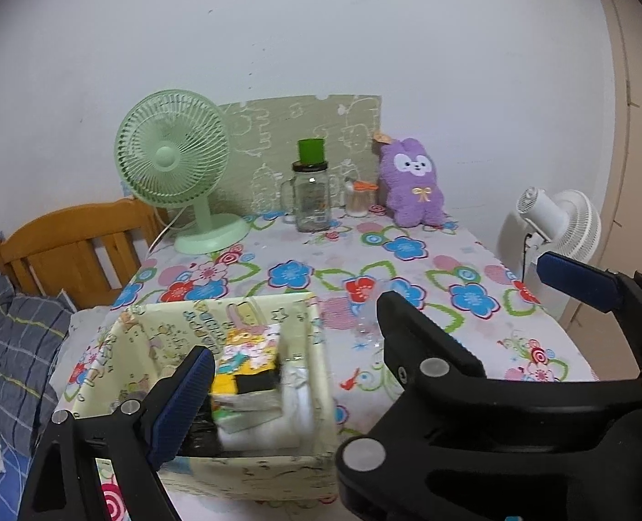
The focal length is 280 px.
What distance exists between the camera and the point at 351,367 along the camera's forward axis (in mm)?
287

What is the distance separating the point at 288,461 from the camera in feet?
0.379

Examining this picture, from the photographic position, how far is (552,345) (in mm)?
270

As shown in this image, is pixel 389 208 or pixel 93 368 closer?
pixel 93 368

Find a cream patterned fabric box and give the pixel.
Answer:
[314,355]

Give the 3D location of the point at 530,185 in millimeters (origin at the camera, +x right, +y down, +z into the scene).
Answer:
(692, -256, 715)

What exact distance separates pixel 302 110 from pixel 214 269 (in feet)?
1.324

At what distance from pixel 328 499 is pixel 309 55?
742mm

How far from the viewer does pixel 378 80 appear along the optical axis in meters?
0.555

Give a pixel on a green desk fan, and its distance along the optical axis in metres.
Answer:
[177, 159], 0.390 metres

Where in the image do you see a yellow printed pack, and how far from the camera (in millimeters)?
(246, 360), 203 millimeters

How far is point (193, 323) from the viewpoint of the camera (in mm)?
240

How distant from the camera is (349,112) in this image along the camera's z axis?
59.2 centimetres

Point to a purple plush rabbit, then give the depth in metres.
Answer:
(415, 181), 0.565 metres

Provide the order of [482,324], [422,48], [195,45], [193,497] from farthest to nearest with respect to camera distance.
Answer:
[422,48] → [195,45] → [482,324] → [193,497]

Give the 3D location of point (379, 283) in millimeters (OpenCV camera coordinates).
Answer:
(80, 31, 374)

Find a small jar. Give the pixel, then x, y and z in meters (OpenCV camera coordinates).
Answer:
(358, 200), at (0.083, -0.136, 0.619)

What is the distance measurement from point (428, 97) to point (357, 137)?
218 millimetres

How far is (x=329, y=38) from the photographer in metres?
0.492

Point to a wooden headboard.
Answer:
[72, 250]

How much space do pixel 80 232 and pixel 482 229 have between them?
123.3 cm

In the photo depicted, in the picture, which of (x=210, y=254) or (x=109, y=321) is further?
(x=210, y=254)

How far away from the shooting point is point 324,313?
1.200 feet
